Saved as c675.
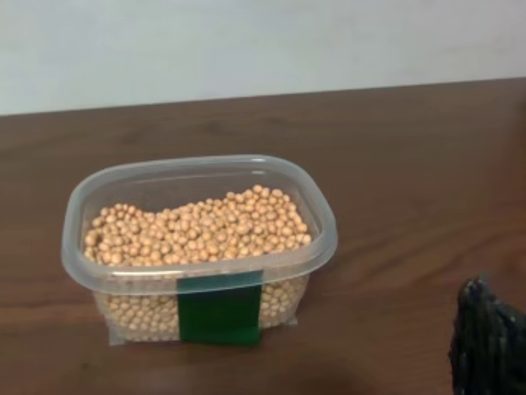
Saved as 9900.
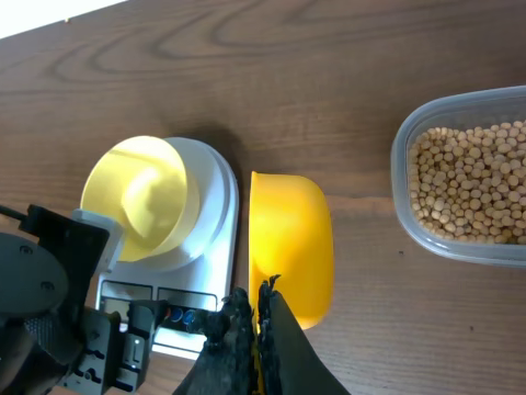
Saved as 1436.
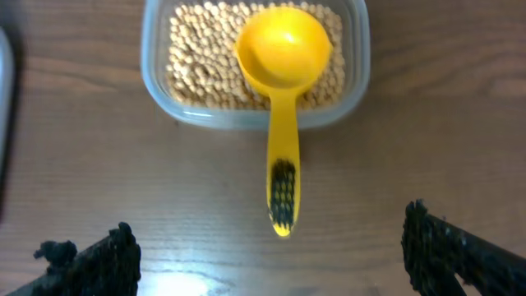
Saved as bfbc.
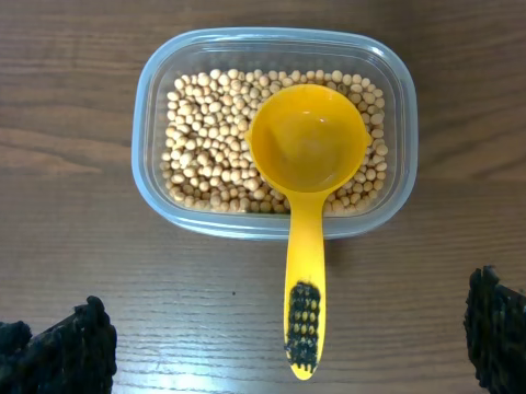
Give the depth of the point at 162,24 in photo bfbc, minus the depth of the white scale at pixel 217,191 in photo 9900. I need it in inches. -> -2.4 inches
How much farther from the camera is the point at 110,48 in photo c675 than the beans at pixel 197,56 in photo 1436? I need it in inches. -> 13.5 inches
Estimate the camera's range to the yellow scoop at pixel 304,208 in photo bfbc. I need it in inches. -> 7.4 inches
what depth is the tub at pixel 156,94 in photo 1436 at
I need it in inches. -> 7.1 inches
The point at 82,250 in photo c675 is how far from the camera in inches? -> 10.8 inches
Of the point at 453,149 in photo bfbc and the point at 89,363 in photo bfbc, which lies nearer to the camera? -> The point at 89,363 in photo bfbc
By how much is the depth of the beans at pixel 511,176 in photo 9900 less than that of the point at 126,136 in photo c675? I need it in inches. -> 10.8 inches
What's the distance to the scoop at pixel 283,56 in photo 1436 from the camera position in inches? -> 7.9 inches
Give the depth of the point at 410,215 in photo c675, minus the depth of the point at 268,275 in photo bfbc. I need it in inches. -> 6.7 inches
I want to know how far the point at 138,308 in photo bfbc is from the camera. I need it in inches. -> 10.4 inches
